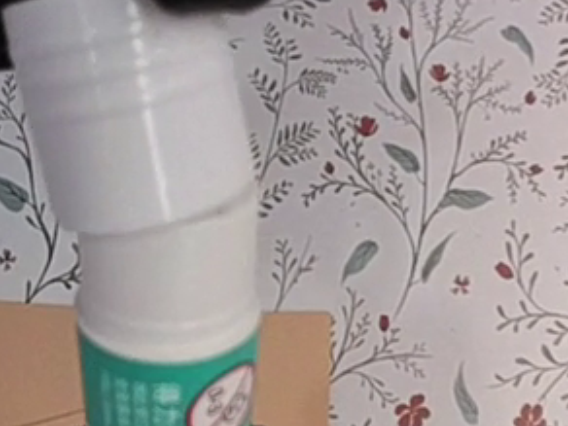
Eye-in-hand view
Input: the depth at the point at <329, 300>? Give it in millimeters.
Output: The point at <329, 300> sits about 334 mm away.
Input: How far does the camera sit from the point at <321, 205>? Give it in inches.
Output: The camera is 14 in from the point at <321, 205>.
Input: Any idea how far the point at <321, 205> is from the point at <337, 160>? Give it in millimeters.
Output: Around 26 mm, point to point.
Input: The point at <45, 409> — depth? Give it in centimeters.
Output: 31 cm, roughly.
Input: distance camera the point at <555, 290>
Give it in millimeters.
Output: 338 mm from the camera.
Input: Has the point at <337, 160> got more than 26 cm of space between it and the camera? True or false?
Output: true
